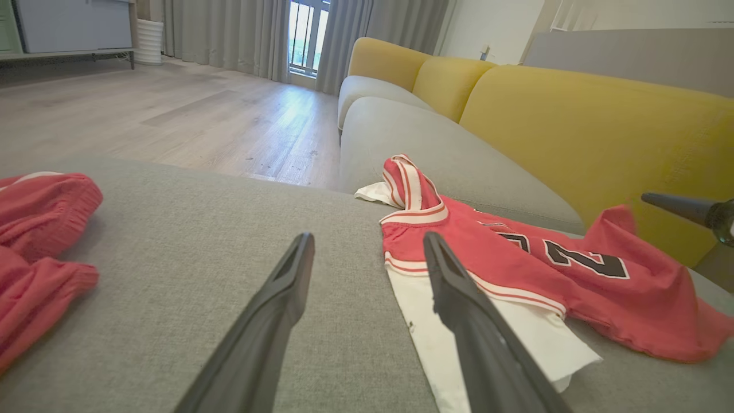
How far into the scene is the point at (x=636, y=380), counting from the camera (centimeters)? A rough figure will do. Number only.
20
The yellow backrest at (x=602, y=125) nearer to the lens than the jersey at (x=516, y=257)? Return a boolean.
false
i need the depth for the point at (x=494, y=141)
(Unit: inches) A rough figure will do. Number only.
46
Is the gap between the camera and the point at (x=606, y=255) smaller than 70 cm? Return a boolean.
true
